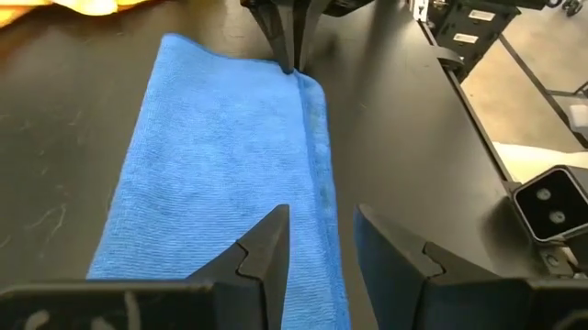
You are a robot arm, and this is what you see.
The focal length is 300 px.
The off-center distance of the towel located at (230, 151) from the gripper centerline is 5.9 cm to the left.
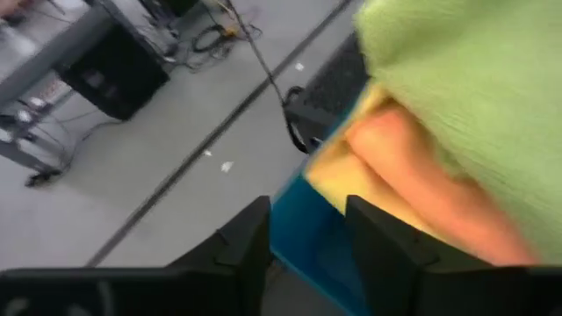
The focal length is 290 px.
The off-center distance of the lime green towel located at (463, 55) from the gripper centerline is 7.4 cm to the right.
